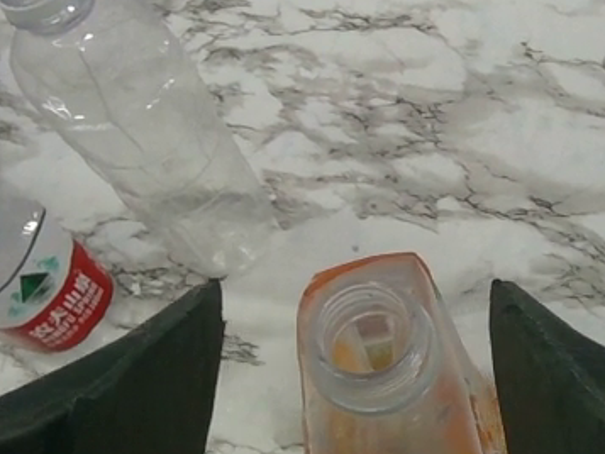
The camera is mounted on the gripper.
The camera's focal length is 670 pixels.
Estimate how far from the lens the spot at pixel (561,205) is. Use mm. 360 millimeters.
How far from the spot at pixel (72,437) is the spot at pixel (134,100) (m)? 0.197 meters.
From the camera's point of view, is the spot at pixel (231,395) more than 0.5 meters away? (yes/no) No.
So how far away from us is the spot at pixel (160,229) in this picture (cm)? 34.2 centimeters.
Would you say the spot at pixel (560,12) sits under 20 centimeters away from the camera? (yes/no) No.
